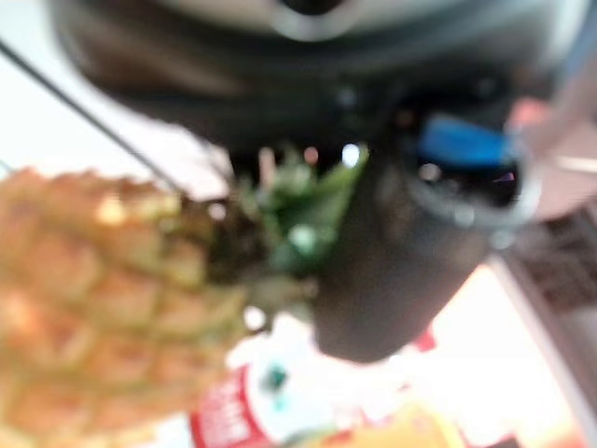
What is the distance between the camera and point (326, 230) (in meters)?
0.11

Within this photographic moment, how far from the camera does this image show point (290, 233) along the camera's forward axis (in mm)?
117

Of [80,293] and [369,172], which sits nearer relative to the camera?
[369,172]

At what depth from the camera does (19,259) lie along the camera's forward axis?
0.09 m

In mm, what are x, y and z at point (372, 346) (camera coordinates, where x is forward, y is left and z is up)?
(83, -18, -33)

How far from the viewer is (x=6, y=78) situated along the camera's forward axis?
0.56 m

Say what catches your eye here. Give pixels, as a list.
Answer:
- pineapple (104, 299)
- red can (233, 426)

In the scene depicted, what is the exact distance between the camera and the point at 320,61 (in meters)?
0.05

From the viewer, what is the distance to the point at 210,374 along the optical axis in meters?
0.11

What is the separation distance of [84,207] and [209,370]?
0.239ft

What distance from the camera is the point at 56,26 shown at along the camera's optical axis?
0.147 feet

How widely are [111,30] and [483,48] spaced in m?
0.06

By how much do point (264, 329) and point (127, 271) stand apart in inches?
2.01

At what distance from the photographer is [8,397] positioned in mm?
78

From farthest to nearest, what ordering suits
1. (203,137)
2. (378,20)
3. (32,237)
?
(32,237), (203,137), (378,20)

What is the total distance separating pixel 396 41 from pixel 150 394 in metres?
0.12

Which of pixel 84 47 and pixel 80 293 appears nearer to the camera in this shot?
pixel 84 47

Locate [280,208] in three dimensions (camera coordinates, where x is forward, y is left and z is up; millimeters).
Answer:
(122, 13, 11)
